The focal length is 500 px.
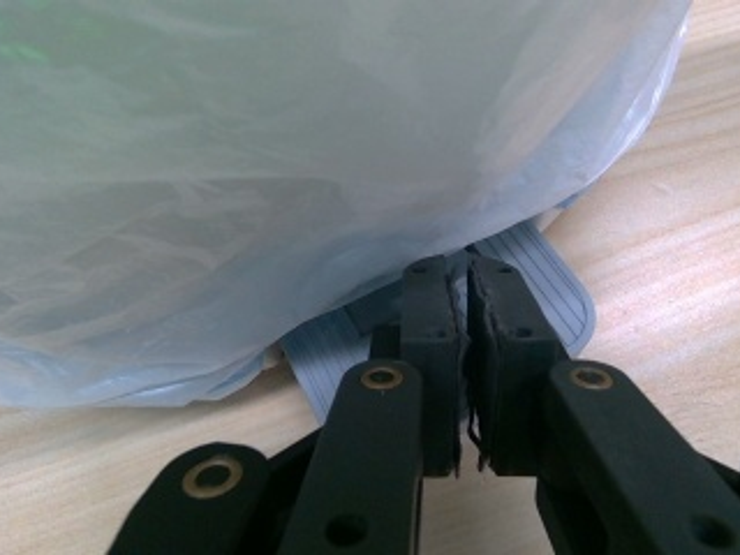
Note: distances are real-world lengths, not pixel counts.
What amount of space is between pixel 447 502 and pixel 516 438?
1.50 inches

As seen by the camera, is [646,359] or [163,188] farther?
[646,359]

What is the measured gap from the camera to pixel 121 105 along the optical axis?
1.95 inches

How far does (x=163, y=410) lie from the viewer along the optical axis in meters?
0.130

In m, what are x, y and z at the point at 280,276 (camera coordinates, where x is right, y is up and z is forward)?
(-0.015, 0.000, 0.086)

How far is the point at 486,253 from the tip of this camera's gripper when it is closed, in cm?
1.6

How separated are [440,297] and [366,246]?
0.016 m

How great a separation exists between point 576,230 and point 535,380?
8.1 centimetres

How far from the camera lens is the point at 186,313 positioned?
8.6 centimetres

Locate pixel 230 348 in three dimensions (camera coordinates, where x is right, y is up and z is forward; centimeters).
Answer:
(-2.5, -1.3, 9.3)

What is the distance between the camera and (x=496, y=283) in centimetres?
8.8

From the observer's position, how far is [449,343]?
0.240ft

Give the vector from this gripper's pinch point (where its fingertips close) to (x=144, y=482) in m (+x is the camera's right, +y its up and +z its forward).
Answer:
(-0.072, -0.040, 0.008)

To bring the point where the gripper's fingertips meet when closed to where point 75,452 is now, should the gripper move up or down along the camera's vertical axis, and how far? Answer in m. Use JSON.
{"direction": "down", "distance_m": 0.035}

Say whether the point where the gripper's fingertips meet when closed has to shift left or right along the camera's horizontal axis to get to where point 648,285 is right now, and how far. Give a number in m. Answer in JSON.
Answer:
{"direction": "right", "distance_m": 0.052}

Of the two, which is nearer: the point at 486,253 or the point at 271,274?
the point at 271,274

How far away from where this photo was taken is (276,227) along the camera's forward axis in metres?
0.074

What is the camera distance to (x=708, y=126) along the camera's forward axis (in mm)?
153

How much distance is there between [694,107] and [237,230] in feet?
0.534

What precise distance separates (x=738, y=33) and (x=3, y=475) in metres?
0.273

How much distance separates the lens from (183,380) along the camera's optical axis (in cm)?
9.7

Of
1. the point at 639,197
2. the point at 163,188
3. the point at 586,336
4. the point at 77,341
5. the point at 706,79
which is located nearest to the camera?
the point at 163,188

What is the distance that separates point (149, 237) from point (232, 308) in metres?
0.023

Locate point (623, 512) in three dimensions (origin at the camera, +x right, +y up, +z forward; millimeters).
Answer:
(24, -22, 45)

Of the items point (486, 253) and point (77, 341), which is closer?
point (77, 341)

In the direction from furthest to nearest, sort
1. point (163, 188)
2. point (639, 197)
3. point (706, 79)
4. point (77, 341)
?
point (706, 79)
point (639, 197)
point (77, 341)
point (163, 188)

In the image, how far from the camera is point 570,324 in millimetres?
111
